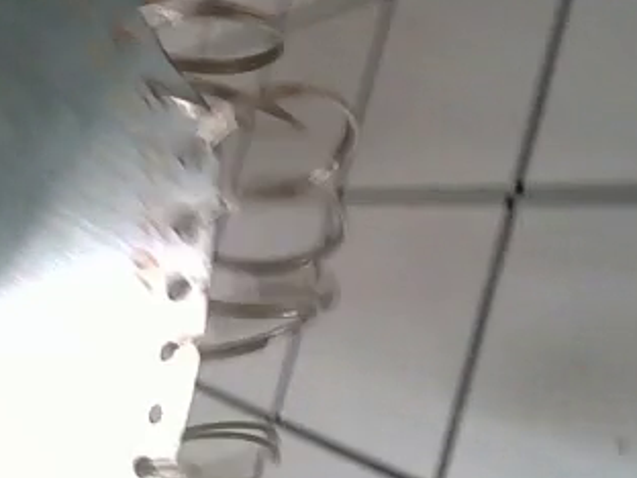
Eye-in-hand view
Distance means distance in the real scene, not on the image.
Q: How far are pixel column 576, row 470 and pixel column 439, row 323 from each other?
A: 0.073 m
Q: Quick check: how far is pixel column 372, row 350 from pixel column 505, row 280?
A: 0.063 m
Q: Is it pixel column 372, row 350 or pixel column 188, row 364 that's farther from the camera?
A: pixel column 372, row 350
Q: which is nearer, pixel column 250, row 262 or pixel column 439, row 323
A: pixel column 439, row 323
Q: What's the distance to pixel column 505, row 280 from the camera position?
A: 0.269 m
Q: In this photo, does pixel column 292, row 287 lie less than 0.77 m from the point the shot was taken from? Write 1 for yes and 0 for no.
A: 1
